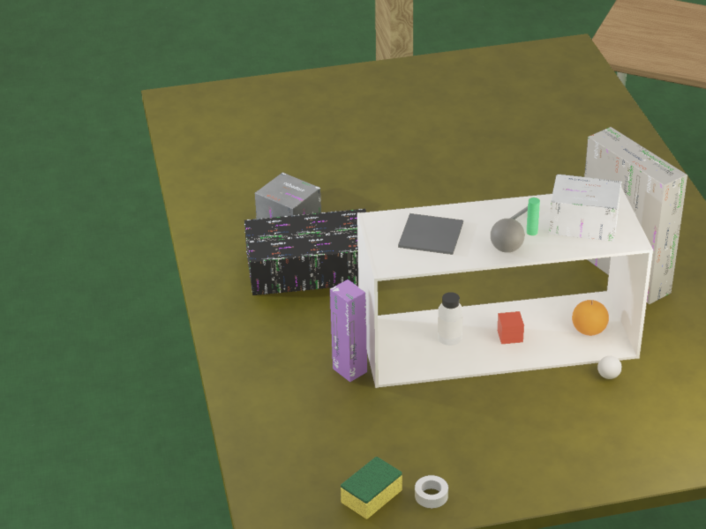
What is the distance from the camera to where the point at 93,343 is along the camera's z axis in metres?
3.982

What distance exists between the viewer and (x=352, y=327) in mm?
2546

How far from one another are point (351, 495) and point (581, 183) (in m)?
0.650

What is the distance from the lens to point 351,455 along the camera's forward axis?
2473 millimetres

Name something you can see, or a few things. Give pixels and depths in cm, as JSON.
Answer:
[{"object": "sponge", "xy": [371, 487], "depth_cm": 236.1}, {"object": "box", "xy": [584, 207], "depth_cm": 249.7}]

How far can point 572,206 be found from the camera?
2501 mm

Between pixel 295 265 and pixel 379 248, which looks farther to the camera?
pixel 295 265

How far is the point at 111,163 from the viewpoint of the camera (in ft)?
15.264

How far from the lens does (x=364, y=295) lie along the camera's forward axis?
2527mm

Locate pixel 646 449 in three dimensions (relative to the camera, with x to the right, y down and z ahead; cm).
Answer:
(47.5, 29.9, 247.2)

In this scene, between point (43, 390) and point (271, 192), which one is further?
point (43, 390)

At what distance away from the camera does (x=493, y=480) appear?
242.4cm

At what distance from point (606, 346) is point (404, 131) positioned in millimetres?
788

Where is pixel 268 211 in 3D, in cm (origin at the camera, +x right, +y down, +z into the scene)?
(-16.3, -10.3, 295.1)

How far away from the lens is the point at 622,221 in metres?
2.569

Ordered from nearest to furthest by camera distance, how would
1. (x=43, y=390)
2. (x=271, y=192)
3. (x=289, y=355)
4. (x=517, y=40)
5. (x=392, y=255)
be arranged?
(x=392, y=255)
(x=289, y=355)
(x=271, y=192)
(x=43, y=390)
(x=517, y=40)

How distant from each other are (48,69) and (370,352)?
281.3 centimetres

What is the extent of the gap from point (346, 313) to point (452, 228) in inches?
8.96
